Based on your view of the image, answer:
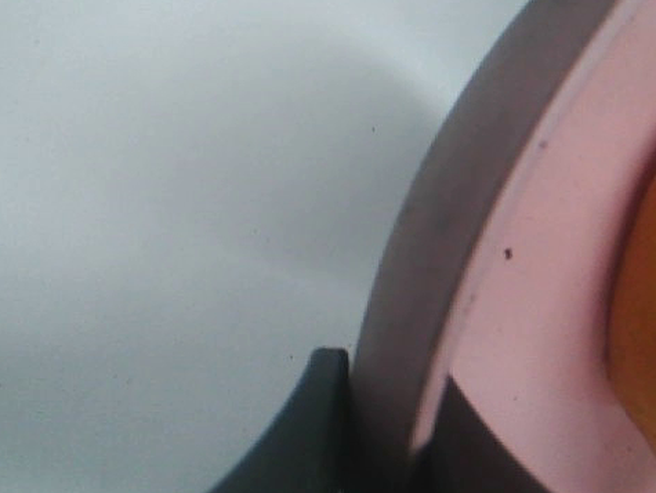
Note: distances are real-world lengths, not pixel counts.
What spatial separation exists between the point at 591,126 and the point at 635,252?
0.097 ft

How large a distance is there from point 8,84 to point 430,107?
17.3 centimetres

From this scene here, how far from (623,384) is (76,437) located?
18.6cm

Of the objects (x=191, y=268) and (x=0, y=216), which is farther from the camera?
(x=191, y=268)

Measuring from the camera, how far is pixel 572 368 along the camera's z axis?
0.146m

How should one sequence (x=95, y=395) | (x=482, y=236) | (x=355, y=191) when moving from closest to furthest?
(x=482, y=236), (x=95, y=395), (x=355, y=191)

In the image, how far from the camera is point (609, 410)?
0.156 metres

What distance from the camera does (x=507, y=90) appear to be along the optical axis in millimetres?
85

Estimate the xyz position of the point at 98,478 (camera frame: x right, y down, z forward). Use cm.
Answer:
(-8.2, 8.3, 26.0)

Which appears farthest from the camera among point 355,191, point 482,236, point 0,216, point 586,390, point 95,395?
point 355,191

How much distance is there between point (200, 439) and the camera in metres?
0.283

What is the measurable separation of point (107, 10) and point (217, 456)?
17.6 cm

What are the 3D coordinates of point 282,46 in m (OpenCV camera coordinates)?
(-0.017, -0.074, 0.256)

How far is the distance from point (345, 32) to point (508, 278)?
0.172m

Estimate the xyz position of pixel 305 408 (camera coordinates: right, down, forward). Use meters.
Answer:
(-0.003, 0.022, 0.095)

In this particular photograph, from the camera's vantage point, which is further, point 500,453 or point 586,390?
point 586,390

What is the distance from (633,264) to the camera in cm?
14.0

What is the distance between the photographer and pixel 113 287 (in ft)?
0.793

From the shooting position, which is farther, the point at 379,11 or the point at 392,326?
the point at 379,11

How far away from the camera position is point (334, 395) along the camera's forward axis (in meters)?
0.099

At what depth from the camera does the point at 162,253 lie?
0.249 m

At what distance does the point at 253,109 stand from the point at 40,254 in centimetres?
8.7

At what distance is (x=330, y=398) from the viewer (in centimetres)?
9.8
